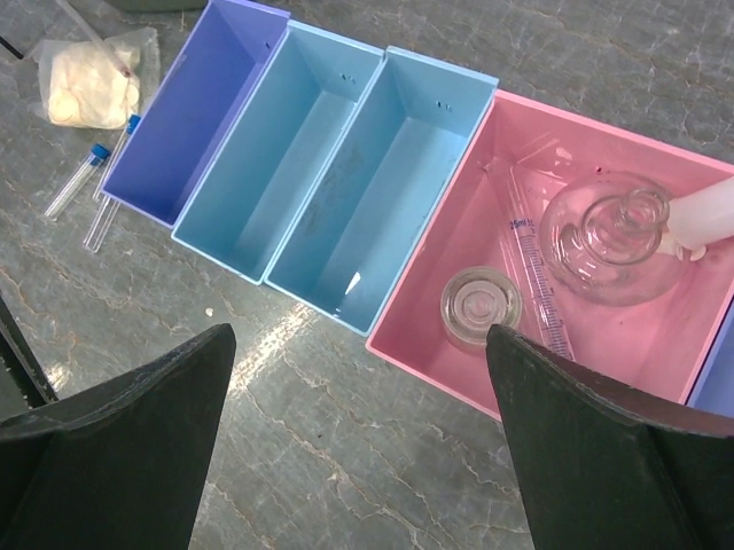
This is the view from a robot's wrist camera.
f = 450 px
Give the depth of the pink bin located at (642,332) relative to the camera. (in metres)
Roughly 0.277 metres.

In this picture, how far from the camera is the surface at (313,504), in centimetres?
Roughly 30.8 centimetres.

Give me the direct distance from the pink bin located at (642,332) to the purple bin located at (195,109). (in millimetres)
Roughly 360 millimetres.

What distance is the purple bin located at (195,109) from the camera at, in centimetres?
Roughly 35.5 centimetres.

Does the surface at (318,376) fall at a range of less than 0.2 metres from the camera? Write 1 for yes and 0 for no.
0

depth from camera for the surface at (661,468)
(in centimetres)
Roughly 6.3 centimetres.

